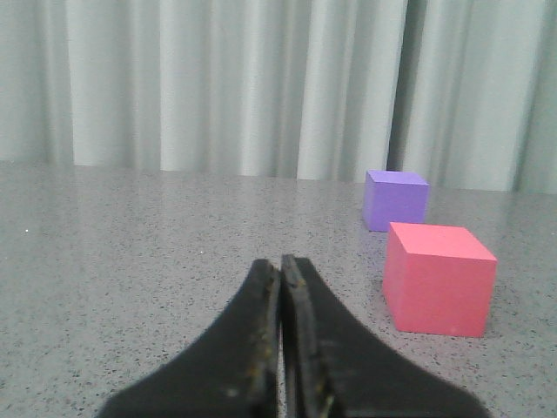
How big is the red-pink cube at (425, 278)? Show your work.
Actual size ≈ 8.0 cm
Opposite edges: (383, 275), (493, 284)
Size in pixels = √((493 - 383)² + (284 - 275)²) = 110 px
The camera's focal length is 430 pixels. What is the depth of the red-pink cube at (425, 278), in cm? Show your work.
Distance = focal length · actual size / size in pixels = 430 · 8.0 / 110 = 31.3 cm
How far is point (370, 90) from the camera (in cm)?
69.0
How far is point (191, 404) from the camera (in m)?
0.054
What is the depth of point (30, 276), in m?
0.349
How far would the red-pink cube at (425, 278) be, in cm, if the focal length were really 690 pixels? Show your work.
Distance = focal length · actual size / size in pixels = 690 · 8.0 / 110 = 50.2 cm
